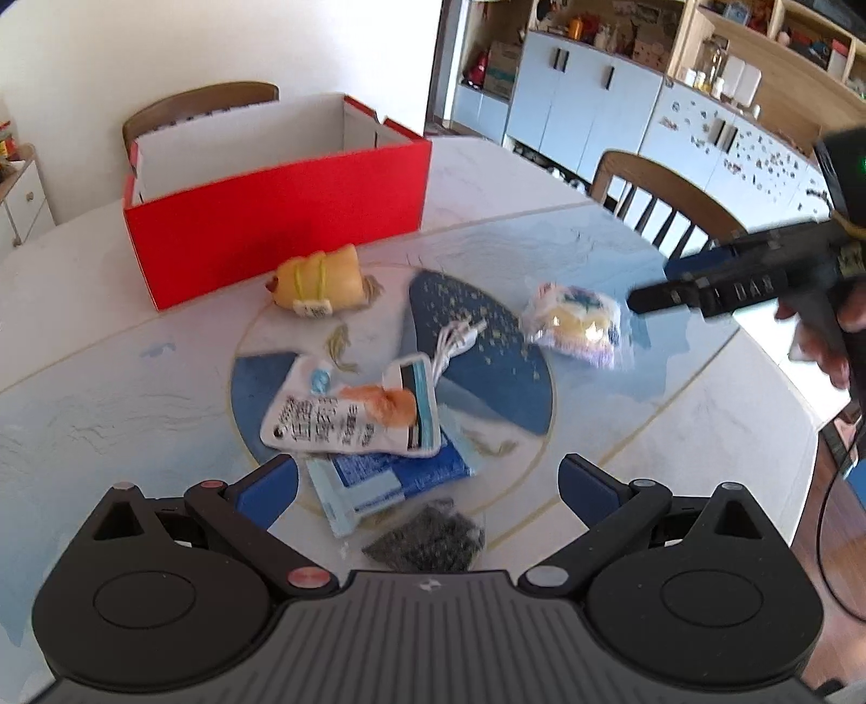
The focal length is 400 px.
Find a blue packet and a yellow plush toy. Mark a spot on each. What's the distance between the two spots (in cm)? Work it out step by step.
Blue packet: pixel (390, 480), depth ≈ 22.0 cm
Yellow plush toy: pixel (320, 279), depth ≈ 28.6 cm
Gap in the image plane ≈ 14.0 cm
Depth gap = 28.6 − 22.0 = 6.6 cm
Straight-line distance = √(gap in the image plane² + depth gap²) = √(14.0² + 6.6²) = 15.5 cm
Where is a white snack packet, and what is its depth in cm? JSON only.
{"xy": [347, 415], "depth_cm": 24.0}
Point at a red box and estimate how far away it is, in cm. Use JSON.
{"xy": [282, 217], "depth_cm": 30.6}
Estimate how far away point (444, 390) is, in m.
0.281
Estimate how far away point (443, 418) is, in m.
0.258
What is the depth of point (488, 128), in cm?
214.9
